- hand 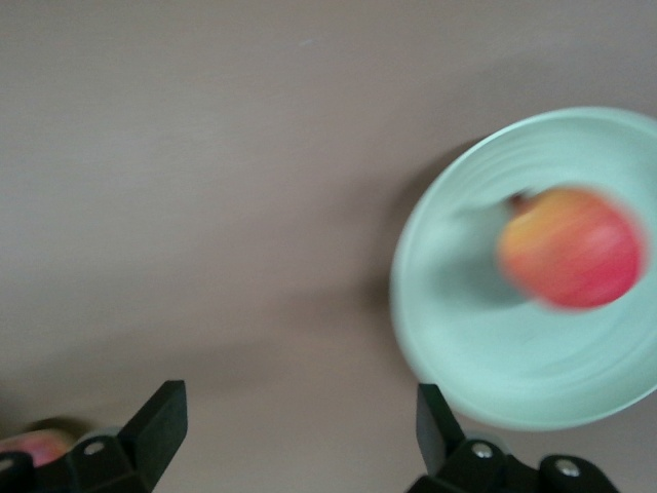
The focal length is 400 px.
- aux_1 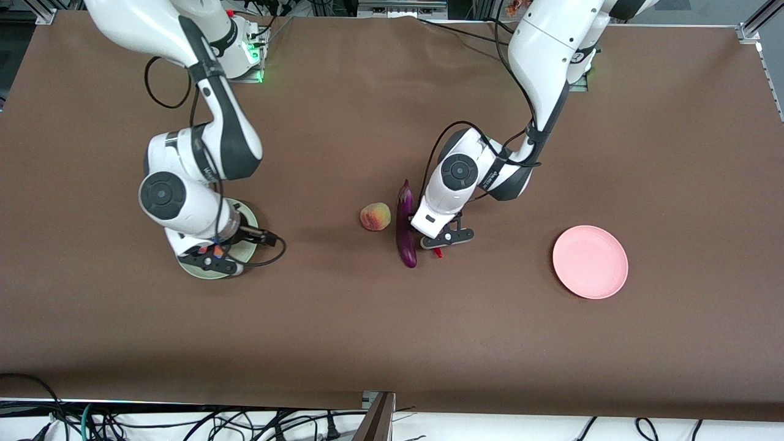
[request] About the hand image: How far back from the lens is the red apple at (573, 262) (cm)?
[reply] Roughly 22.8 centimetres
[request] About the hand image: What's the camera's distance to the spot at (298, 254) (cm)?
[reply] Roughly 29.3 centimetres
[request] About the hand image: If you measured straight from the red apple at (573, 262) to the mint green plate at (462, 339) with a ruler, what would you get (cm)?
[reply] Roughly 9.9 centimetres
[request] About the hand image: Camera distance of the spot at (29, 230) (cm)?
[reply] Roughly 29.3 centimetres
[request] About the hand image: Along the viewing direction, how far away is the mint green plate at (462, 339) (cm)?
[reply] Roughly 29.5 centimetres
